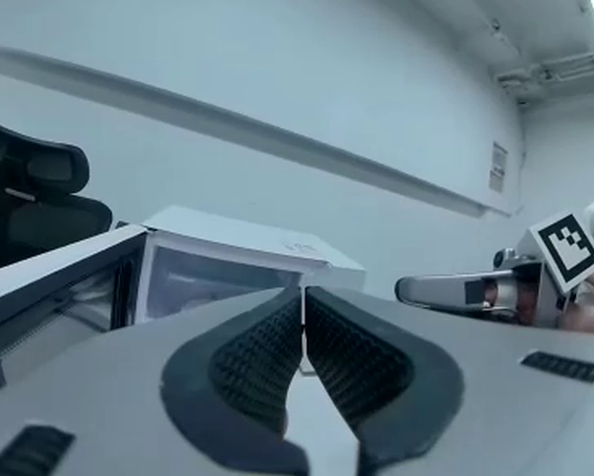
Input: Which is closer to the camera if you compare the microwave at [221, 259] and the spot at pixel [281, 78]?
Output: the microwave at [221, 259]
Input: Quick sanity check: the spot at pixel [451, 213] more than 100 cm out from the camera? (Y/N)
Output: Y
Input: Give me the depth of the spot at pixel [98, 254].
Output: 24.3 cm
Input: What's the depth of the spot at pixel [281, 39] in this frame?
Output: 118.4 cm
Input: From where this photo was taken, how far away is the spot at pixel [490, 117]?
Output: 211.6 cm
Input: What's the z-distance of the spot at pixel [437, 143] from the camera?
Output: 184.2 cm
